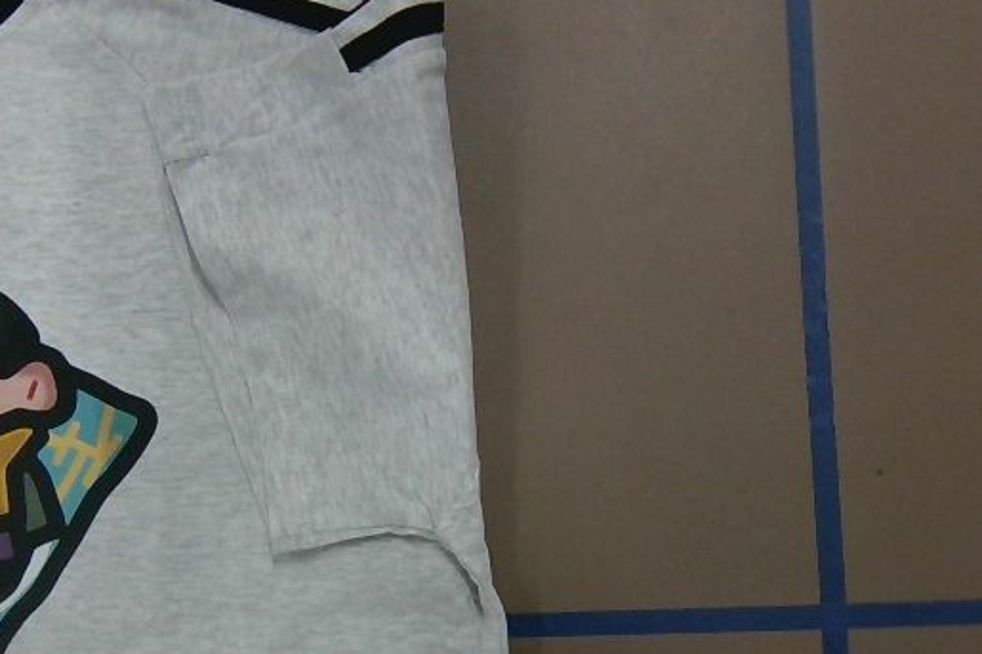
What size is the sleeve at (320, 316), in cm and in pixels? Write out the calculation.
Physical size ≈ 20.7 cm
Endpoints: (296, 51), (341, 541)
Size in pixels = √((341 − 296)² + (541 − 51)²) = 492 px
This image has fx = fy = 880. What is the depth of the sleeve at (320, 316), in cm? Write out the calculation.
Distance = focal length × physical size / size in pixels = 880 × 20.7 / 492 = 37.0 cm
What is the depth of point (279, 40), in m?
0.383
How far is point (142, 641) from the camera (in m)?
0.373
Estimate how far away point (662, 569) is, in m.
0.359
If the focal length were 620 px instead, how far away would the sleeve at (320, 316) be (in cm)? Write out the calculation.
Distance = focal length × physical size / size in pixels = 620 × 20.7 / 492 = 26.1 cm
